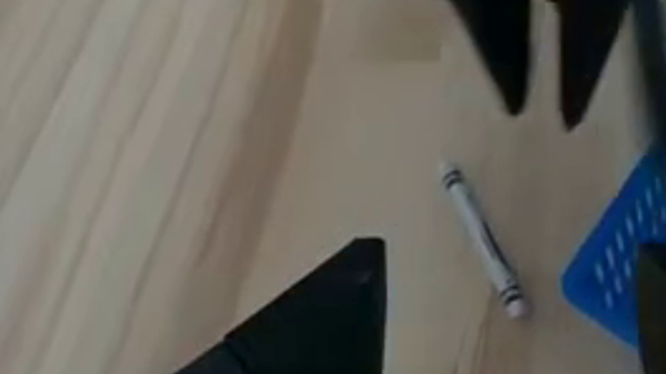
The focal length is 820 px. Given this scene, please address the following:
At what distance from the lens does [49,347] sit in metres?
0.39

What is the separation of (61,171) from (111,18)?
0.326 feet

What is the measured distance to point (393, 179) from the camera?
1.236 ft

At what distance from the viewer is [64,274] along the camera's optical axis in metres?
0.41

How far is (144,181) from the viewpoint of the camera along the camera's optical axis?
16.54 inches

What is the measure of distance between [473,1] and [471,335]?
0.14 meters

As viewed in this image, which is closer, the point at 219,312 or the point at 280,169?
the point at 219,312

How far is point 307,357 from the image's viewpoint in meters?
0.07

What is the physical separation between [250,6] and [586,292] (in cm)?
26.3

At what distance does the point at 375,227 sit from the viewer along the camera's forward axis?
1.210 feet

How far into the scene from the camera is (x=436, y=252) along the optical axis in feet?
1.16

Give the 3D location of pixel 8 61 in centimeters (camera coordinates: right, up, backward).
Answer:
(-18.4, 7.3, -49.1)

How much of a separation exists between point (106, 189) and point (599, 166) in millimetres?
241

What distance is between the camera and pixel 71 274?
0.41 meters

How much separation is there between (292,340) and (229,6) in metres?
0.40

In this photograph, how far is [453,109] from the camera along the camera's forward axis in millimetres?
384

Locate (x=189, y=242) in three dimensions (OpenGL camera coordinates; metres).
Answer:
(-0.065, -0.025, -0.395)

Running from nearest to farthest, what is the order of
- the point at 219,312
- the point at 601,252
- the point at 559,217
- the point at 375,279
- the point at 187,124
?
the point at 375,279, the point at 601,252, the point at 559,217, the point at 219,312, the point at 187,124

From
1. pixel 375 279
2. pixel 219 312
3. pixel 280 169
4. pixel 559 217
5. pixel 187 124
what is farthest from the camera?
pixel 187 124

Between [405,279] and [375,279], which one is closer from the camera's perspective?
[375,279]

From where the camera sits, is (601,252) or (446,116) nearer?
(601,252)

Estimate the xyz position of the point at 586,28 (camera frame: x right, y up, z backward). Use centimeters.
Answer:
(8.4, 5.2, -25.8)
